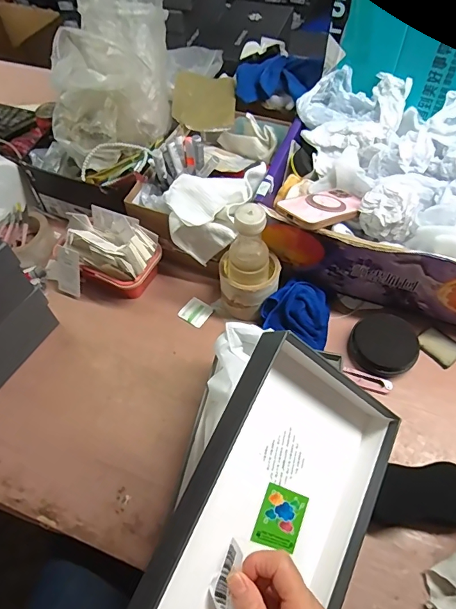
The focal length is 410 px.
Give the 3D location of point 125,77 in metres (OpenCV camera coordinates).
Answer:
(-0.156, -0.346, 0.632)

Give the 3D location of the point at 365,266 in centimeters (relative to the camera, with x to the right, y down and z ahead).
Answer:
(19.4, -5.3, 58.5)

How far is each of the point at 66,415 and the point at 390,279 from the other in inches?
19.41

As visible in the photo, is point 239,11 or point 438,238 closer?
point 438,238

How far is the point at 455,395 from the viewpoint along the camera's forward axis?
568 millimetres

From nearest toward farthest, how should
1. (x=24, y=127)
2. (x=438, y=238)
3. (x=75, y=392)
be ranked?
(x=438, y=238), (x=75, y=392), (x=24, y=127)

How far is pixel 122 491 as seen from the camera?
1.690 ft

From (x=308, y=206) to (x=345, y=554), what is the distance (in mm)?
422

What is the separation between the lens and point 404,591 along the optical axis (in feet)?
1.463

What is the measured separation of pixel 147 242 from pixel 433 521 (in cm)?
52.0

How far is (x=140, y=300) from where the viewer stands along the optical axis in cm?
67.7

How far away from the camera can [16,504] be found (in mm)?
507

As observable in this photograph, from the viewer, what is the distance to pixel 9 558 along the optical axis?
1.040 meters

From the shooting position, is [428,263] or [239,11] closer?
[428,263]

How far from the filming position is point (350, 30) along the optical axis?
0.636m

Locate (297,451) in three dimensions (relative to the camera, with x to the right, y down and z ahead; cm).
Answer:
(6.4, 13.5, 38.0)

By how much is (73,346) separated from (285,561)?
454 mm

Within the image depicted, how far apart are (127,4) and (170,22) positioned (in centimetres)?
23.4

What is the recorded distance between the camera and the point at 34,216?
734 millimetres

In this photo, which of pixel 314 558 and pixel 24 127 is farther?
pixel 24 127

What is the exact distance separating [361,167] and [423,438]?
400 millimetres

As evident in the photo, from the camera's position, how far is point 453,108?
582mm

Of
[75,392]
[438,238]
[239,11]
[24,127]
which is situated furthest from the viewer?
[239,11]
